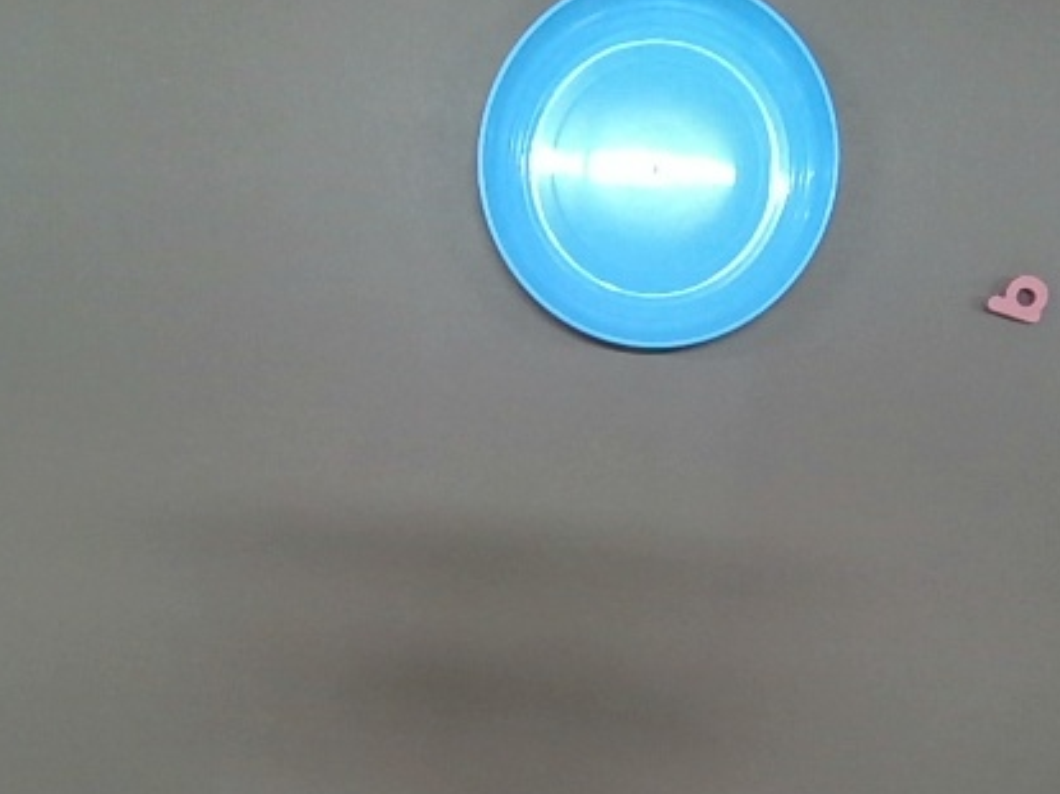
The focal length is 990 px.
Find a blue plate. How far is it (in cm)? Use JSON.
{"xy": [660, 126], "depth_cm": 54.9}
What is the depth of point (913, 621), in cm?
61.9
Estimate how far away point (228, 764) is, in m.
0.64
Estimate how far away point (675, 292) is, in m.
0.57
